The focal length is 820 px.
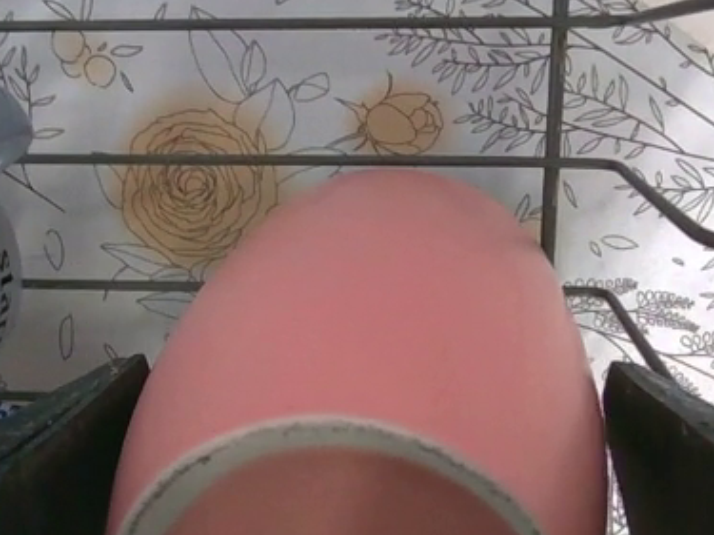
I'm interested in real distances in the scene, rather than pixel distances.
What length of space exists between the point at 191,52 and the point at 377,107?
49 mm

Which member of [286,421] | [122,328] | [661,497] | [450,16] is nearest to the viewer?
[286,421]

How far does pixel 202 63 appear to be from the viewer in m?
0.209

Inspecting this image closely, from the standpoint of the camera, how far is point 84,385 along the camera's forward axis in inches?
5.02

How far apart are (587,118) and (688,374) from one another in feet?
0.239

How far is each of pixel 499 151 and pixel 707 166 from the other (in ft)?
0.171

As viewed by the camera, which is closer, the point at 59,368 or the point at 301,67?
the point at 301,67

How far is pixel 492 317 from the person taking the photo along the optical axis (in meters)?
0.112

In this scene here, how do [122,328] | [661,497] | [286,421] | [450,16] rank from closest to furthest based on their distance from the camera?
1. [286,421]
2. [661,497]
3. [450,16]
4. [122,328]

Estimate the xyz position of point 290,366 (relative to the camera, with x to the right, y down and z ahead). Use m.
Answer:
(-0.008, 0.012, 0.096)

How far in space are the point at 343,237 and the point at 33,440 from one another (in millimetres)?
54

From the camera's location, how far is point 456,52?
202 mm

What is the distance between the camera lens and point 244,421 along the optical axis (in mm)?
90

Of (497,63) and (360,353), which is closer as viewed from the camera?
(360,353)

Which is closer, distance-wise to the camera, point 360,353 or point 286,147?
point 360,353

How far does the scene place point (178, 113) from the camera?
0.212 m

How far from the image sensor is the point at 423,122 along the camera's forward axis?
207 mm

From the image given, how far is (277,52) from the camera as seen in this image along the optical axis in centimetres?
20.7

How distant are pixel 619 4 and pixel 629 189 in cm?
4.5

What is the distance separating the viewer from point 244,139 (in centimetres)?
21.2

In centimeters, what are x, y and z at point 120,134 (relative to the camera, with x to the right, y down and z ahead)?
(-6.1, -3.5, 21.5)

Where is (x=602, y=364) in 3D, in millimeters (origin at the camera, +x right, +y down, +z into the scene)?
(66, 26, 216)
